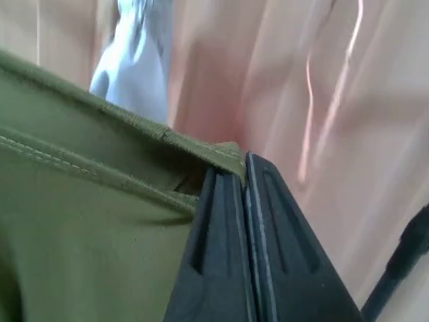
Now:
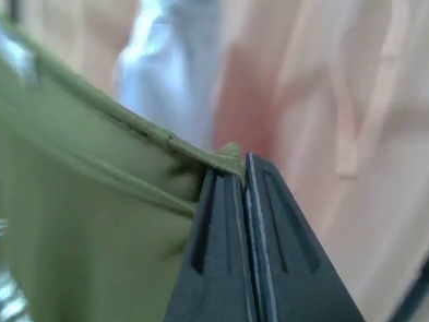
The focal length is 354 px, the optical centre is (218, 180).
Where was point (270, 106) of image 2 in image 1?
[240, 99]
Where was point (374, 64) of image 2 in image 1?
[343, 55]
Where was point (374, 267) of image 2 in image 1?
[347, 257]
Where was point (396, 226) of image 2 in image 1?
[367, 216]
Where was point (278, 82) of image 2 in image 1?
[248, 73]
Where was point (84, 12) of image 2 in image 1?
[42, 1]
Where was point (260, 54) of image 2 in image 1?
[228, 45]
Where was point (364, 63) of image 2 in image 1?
[332, 54]
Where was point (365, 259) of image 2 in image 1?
[337, 249]
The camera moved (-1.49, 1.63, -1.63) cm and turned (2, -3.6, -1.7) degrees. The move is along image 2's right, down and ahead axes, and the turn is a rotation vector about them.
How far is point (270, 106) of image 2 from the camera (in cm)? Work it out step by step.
In image 1: (240, 99)
Lens distortion: small
Corrected for the turn = (240, 99) rotated by (-2, 3.6, 1.7) degrees = (264, 112)
Disparity in x = 264 - 270 = -6 px, too small to triangulate
Estimated depth ≈ 75.5 cm
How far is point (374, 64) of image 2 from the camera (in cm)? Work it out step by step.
In image 1: (343, 55)
Lens distortion: small
Corrected for the turn = (343, 55) rotated by (-2, 3.6, 1.7) degrees = (371, 70)
Disparity in y = 70 - 64 = 6 px, too small to triangulate
Estimated depth ≈ 65.1 cm
